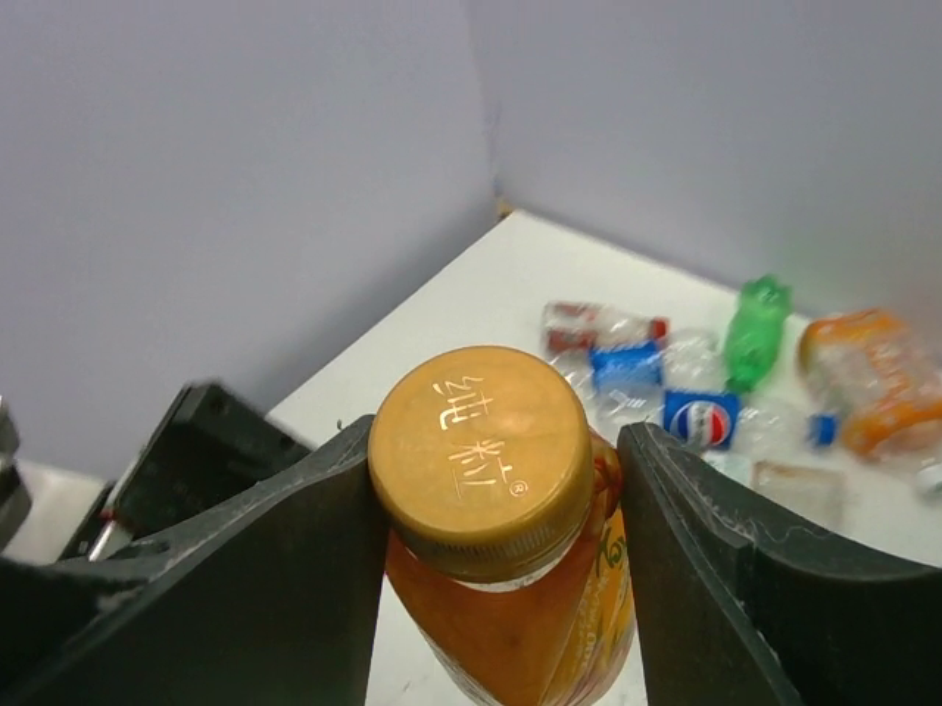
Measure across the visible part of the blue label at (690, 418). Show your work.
Real size: about 6.9 cm
Opposite edges: (662, 417), (734, 421)
Size in the image = sqrt((734 - 662)^2 + (421 - 417)^2) = 72 px
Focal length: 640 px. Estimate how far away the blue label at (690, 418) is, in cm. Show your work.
Distance from the camera = focal length * real size / size in the image = 640 * 6.9 / 72 = 61.3 cm
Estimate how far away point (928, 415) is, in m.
0.590
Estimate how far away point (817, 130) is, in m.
0.628
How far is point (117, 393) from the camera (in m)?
0.659
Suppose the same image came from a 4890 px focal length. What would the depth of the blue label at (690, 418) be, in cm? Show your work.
Distance from the camera = focal length * real size / size in the image = 4890 * 6.9 / 72 = 468.6 cm
